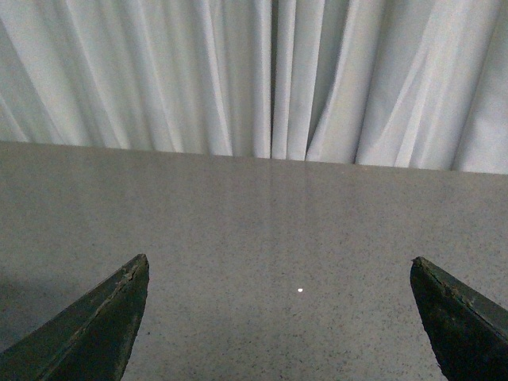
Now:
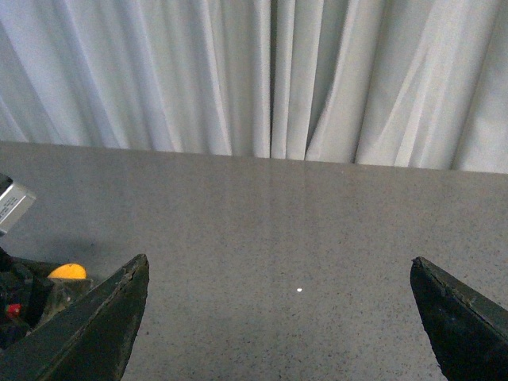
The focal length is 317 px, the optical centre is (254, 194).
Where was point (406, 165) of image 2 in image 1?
[407, 166]
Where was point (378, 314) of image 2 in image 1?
[378, 315]
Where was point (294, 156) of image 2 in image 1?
[295, 157]
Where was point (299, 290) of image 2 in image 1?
[300, 290]
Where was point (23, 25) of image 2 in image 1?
[24, 25]
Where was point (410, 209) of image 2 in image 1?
[411, 209]
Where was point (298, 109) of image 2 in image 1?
[299, 109]
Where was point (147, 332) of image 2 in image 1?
[148, 333]
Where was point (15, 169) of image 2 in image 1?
[15, 169]
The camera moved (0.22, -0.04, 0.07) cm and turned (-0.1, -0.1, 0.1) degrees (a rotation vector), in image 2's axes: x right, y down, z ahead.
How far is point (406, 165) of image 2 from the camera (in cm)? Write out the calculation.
Same point in image 1: (407, 166)
Lens distortion: small
With the camera's turn undone = (407, 166) rotated by (0.1, 0.1, -0.1) degrees = (408, 165)
Parallax in x = 408 − 406 = 2 px, too small to triangulate
Depth ≈ 63.4 cm
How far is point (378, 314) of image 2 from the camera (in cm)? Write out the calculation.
Same point in image 1: (378, 315)
Lens distortion: small
With the camera's turn undone = (378, 315) rotated by (0.1, 0.1, -0.1) degrees = (379, 314)
Parallax in x = 379 − 378 = 1 px, too small to triangulate
Depth ≈ 35.4 cm
